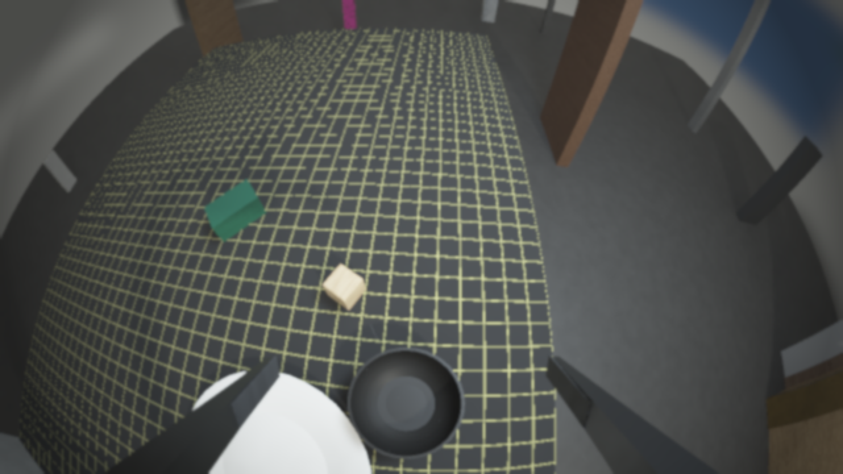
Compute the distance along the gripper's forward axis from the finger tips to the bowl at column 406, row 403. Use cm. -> 19.1cm
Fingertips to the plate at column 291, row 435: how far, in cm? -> 28.8cm
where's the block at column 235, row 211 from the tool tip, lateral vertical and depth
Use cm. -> 26.9cm left, then 5.8cm up, then 30.2cm forward
